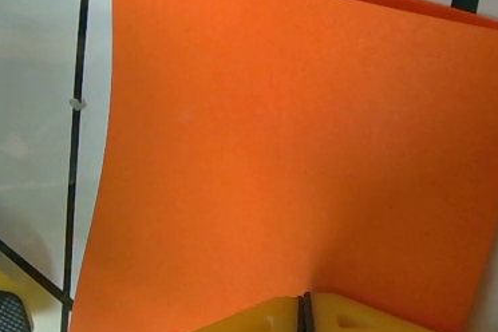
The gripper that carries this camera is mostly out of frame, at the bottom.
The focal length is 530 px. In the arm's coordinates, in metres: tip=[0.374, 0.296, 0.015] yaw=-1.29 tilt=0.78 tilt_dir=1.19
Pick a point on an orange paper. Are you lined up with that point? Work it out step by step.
Orange paper: at (317, 130)
Where the gripper would land if lowered straight down: (315, 319)
Error right in the picture ≈ 0.003 m
Error up in the picture ≈ 0.033 m
Picture right, in the arm's axes = (cos(yaw), sin(yaw)) = (cos(-1.29), sin(-1.29)) = (0.277, -0.961)
Picture up, in the arm's axes = (-sin(yaw), cos(yaw)) = (0.961, 0.277)
Move = error right × picture right + error up × picture up = 0.003 × (0.277, -0.961) + 0.033 × (0.961, 0.277) = (0.033, 0.006) m
Goal = tip + move = (0.374, 0.296) + (0.033, 0.006) = (0.407, 0.302) m
Length of the move = √(0.033² + 0.006²) = 0.034 m
Lined up (within 0.02 m)? 0.034 ≥ 0.02, so no
